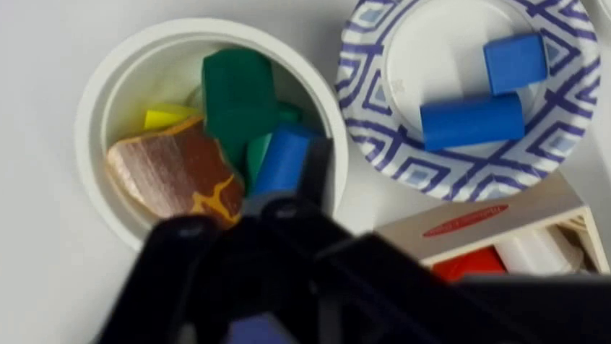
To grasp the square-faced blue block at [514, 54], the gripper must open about 36 millimeters.
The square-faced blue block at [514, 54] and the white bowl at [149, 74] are 217 millimeters apart.
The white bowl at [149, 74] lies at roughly 307 millimeters from the camera.
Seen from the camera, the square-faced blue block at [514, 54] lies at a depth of 323 millimeters.
